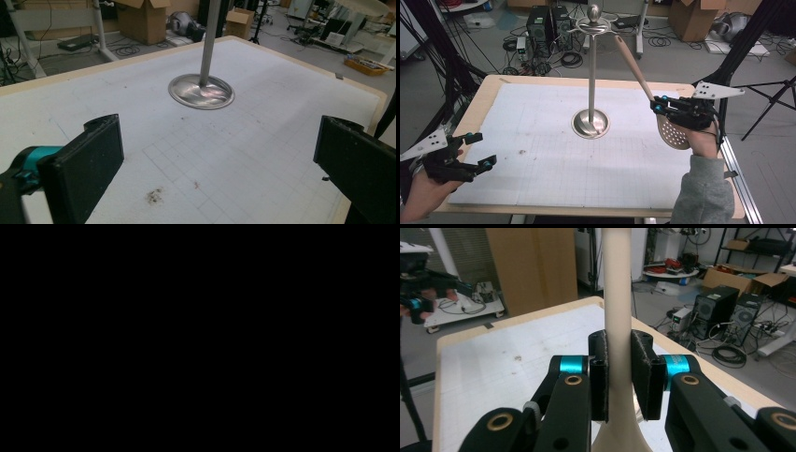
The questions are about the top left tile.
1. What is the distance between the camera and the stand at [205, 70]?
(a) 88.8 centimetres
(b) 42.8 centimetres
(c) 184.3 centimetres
(b) 42.8 centimetres
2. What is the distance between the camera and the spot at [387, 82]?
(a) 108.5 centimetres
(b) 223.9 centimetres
(b) 223.9 centimetres
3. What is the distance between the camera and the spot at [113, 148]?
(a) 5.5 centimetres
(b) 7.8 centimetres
(b) 7.8 centimetres
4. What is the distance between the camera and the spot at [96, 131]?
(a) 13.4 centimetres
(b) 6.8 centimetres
(b) 6.8 centimetres
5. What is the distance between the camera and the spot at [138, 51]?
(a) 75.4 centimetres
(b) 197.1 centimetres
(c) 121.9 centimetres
(b) 197.1 centimetres
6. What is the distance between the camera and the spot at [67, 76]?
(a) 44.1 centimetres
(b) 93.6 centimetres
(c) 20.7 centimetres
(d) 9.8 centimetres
(a) 44.1 centimetres
